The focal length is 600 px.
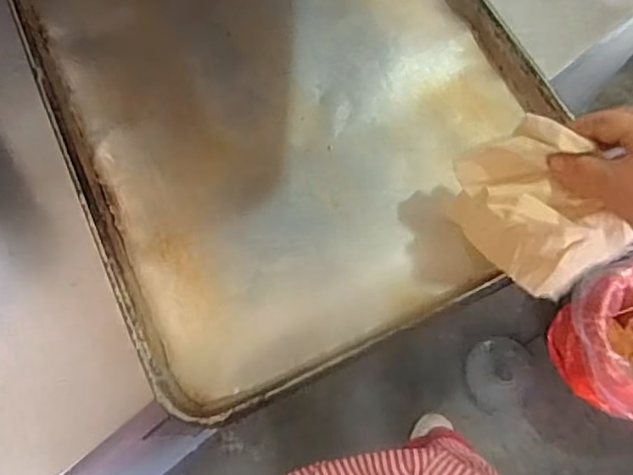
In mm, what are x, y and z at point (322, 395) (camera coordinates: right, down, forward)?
(10, 326, 1288)

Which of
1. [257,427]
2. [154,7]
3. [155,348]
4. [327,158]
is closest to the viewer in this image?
[155,348]

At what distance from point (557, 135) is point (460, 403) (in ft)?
3.234

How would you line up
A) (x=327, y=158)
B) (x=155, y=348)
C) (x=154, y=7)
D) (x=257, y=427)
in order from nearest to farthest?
(x=155, y=348) < (x=327, y=158) < (x=154, y=7) < (x=257, y=427)

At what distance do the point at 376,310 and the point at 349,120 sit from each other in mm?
173

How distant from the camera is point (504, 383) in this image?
4.212 feet

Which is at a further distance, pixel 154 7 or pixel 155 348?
pixel 154 7

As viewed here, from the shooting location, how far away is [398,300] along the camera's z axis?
0.489 m

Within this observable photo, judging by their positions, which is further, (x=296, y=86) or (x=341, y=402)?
(x=341, y=402)

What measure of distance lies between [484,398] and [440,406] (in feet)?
0.295

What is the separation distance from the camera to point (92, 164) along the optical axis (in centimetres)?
52.1

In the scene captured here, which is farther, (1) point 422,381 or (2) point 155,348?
(1) point 422,381

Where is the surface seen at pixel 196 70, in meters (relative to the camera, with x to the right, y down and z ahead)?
(-0.115, -0.159, 0.554)

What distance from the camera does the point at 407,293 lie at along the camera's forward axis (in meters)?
0.490

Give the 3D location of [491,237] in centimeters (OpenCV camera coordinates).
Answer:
(13.7, -0.1, 48.0)

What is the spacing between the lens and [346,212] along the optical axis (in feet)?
1.679

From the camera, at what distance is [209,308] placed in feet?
1.595

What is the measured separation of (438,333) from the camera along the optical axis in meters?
1.315

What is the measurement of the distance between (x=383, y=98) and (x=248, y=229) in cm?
17.4

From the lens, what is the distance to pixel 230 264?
49.9 centimetres

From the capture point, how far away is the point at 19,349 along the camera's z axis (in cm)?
51.6

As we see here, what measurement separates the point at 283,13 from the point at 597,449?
3.631 feet

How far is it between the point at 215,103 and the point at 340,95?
0.381ft
